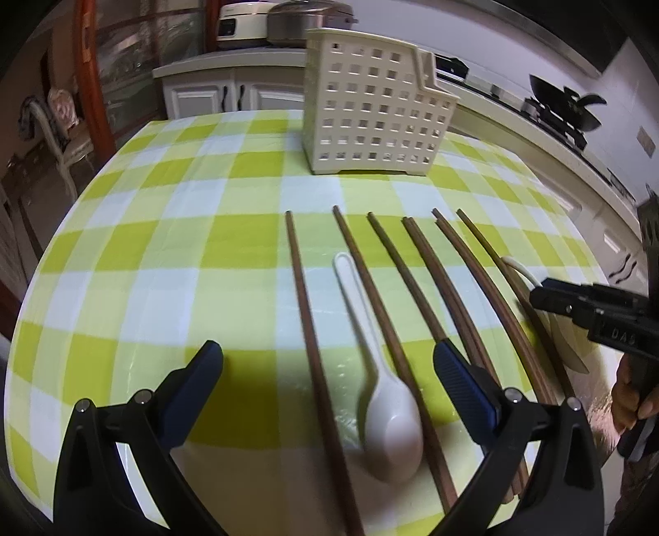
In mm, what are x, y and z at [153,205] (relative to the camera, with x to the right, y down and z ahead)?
(-173, -65, 202)

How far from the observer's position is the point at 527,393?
12.9 cm

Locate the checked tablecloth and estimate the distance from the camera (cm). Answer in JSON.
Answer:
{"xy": [164, 247], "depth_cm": 17.4}

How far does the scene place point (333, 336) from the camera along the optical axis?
0.487 feet

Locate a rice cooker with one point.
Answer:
[241, 24]

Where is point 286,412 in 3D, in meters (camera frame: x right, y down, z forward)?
(-0.022, 0.074, 0.119)

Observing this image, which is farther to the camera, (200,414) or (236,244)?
(236,244)

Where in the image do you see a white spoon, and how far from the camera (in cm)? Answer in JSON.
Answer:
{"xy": [391, 429], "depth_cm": 10.2}

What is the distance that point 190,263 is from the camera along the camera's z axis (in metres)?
0.17

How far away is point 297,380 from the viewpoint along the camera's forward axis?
0.427 ft

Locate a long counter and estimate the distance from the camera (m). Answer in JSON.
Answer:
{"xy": [494, 103], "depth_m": 0.371}

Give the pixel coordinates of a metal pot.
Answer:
(304, 20)

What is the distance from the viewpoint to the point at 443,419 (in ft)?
0.40

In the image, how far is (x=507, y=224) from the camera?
245 millimetres

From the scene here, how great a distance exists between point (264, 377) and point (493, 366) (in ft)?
0.49

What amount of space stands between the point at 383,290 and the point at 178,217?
0.18 meters

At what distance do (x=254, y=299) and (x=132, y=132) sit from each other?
116.0 cm

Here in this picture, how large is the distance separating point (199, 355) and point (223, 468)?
0.07m

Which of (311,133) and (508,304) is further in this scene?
(311,133)

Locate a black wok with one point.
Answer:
(564,109)

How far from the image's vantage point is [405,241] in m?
0.20

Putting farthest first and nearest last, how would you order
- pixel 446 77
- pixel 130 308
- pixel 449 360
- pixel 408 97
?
pixel 446 77, pixel 408 97, pixel 130 308, pixel 449 360

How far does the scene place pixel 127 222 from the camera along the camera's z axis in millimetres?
186
